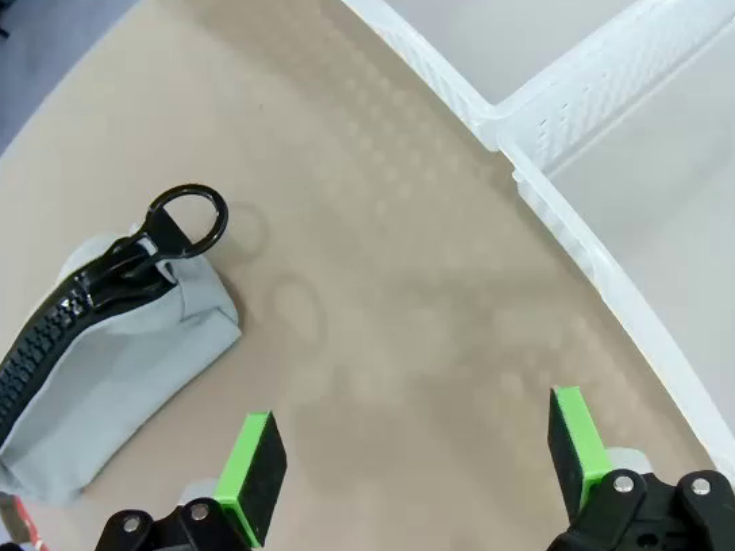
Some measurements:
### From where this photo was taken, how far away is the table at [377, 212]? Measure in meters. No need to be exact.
The table at [377, 212] sits about 0.26 m away.

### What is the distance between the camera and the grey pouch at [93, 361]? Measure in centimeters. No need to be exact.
Approximately 23 cm.

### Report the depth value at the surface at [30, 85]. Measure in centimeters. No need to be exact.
162 cm.

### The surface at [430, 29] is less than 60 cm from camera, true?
yes

